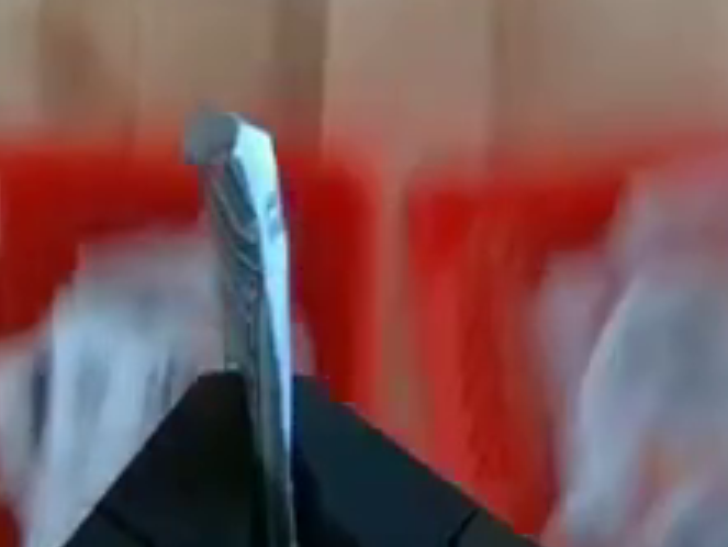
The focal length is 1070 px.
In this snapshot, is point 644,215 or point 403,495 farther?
point 644,215

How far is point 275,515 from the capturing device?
0.288 ft

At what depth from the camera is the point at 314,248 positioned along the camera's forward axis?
0.792 ft

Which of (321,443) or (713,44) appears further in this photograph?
(713,44)

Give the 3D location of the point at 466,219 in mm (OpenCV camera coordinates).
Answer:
(21, -12, 238)

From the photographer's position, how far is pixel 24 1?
248mm

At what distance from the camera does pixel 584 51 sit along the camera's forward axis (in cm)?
23.3

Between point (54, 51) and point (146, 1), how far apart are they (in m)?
0.027

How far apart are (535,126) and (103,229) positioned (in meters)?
0.099

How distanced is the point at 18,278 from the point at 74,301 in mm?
16

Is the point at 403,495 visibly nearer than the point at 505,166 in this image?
Yes

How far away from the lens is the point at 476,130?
0.788 feet

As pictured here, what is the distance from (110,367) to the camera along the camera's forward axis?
245 millimetres

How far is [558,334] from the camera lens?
0.237 metres

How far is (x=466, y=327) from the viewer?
9.48 inches

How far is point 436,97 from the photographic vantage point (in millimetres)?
240

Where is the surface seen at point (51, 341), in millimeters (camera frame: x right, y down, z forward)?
(-75, 16, 248)

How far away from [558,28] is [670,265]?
0.054 meters

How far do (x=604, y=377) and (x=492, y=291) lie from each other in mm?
29

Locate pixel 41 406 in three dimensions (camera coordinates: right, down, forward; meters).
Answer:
(-0.077, 0.032, 0.249)

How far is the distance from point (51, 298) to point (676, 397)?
0.139 metres
